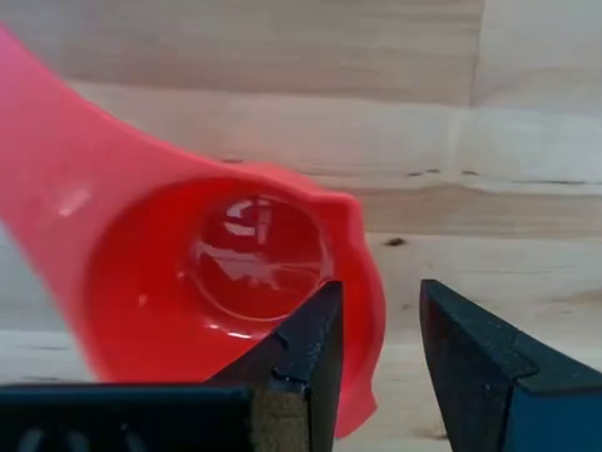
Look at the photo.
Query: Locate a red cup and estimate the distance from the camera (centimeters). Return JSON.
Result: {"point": [221, 283], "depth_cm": 14}
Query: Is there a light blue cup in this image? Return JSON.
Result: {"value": false}
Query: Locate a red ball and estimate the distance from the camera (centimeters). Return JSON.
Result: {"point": null, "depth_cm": null}
